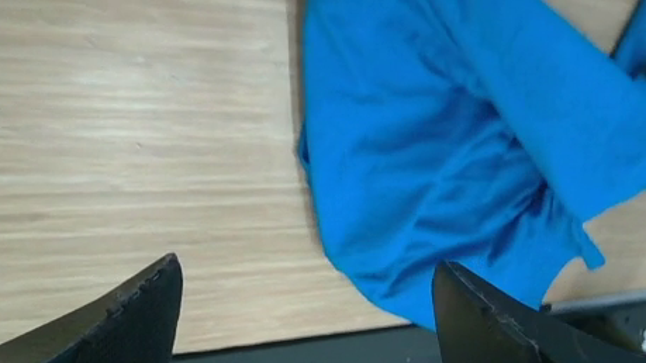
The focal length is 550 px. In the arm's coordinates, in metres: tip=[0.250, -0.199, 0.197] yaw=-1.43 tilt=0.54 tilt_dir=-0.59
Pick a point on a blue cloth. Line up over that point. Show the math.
Blue cloth: at (473, 130)
Going straight down, the gripper lands at: (185, 89)
Error right in the picture ≈ 0.178 m
Error up in the picture ≈ -0.039 m
Picture right, in the arm's axes = (cos(yaw), sin(yaw)) = (cos(-1.43), sin(-1.43)) = (0.140, -0.990)
Picture up, in the arm's axes = (-sin(yaw), cos(yaw)) = (0.990, 0.140)
Move = error right × picture right + error up × picture up = 0.178 × (0.140, -0.990) + (-0.039) × (0.990, 0.140) = (-0.014, -0.182) m
Goal = tip + move = (0.250, -0.199) + (-0.014, -0.182) = (0.236, -0.381) m
Length of the move = √((-0.014)² + (-0.182)²) = 0.183 m
Lined up to begin with (within 0.02 m)? 0.183 ≥ 0.02, so no
